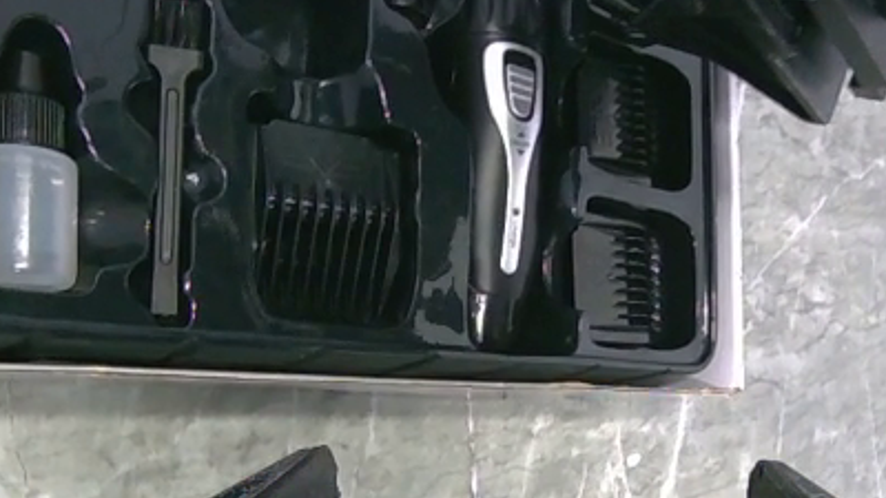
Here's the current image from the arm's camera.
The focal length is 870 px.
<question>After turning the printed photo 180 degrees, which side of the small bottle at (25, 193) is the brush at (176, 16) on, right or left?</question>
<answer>left</answer>
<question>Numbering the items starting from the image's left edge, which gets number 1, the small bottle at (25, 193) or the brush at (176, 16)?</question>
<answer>the small bottle</answer>
